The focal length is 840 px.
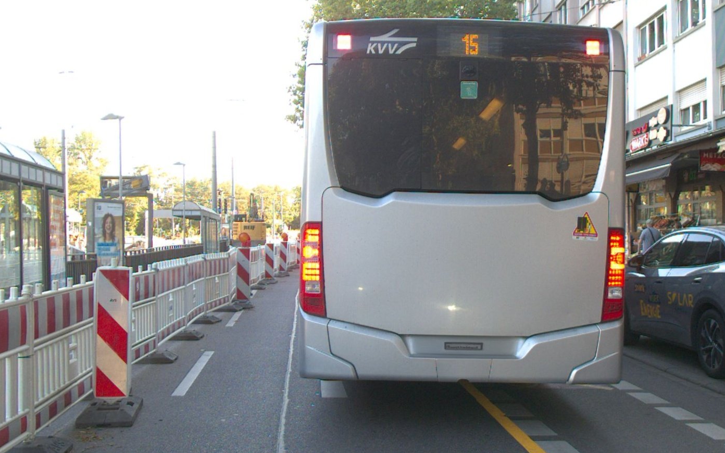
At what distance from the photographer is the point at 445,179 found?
20.6ft

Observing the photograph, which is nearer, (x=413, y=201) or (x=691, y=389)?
(x=413, y=201)

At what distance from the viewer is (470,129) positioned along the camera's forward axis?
630 cm

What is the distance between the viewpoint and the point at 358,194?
21.7 ft

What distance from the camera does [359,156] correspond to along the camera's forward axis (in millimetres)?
6294

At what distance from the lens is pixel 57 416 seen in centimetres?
635

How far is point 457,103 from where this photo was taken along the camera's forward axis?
20.6ft

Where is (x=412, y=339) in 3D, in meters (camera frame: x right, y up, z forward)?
(0.38, -0.81, 6.27)

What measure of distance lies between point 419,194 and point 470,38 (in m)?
1.20

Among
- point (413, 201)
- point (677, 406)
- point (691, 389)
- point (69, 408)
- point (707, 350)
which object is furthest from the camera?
point (707, 350)

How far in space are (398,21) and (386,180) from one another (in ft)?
3.82

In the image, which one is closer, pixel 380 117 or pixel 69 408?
pixel 380 117

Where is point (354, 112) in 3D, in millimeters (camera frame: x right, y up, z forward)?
(-60, 808, 6253)

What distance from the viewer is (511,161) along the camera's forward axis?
6.28 metres

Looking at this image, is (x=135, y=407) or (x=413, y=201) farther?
(x=135, y=407)

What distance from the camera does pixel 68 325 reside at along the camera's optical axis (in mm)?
6747

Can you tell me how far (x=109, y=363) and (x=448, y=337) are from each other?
9.26ft

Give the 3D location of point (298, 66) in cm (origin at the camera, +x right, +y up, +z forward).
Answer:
(-363, 859, 4771)

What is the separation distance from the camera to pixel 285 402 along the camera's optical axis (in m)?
7.63

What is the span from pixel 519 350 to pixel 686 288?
4264 mm

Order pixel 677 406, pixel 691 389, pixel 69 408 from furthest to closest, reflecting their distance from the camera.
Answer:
pixel 691 389 → pixel 677 406 → pixel 69 408

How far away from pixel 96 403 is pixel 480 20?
417 centimetres

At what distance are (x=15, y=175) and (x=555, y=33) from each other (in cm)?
1030
